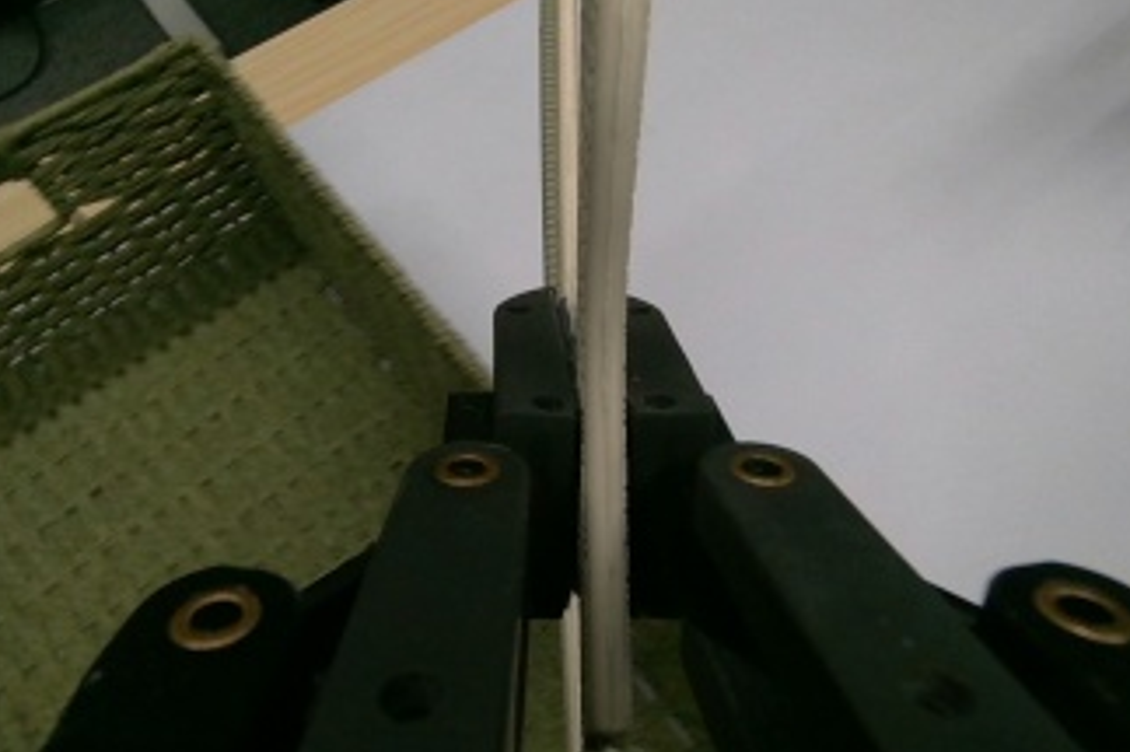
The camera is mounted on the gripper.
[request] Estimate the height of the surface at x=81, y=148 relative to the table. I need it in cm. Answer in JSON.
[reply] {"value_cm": 9.3}
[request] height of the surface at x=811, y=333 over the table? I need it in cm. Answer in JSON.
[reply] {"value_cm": 0.0}
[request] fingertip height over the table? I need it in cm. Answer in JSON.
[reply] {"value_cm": 22.5}
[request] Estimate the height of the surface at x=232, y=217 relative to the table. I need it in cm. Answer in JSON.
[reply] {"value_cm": 1.5}
